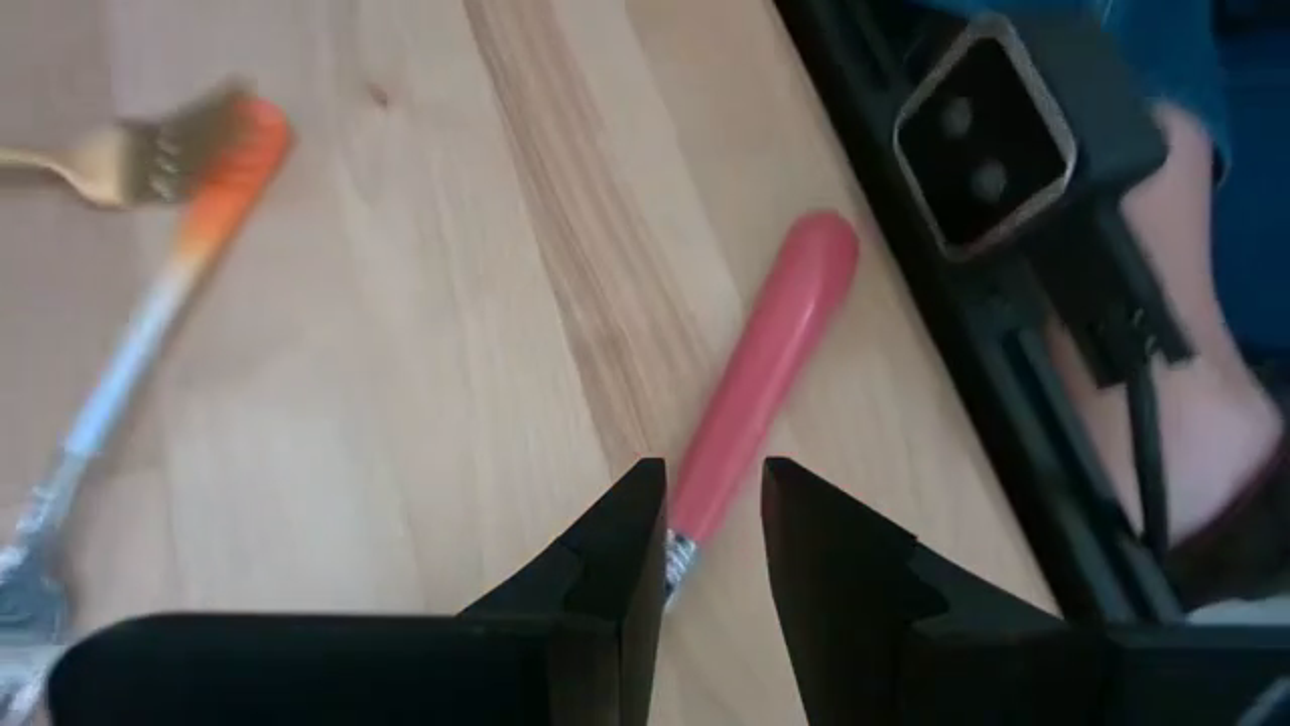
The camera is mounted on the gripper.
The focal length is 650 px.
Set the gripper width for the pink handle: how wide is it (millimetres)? 16
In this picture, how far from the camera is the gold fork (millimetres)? 163
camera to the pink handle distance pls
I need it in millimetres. 170
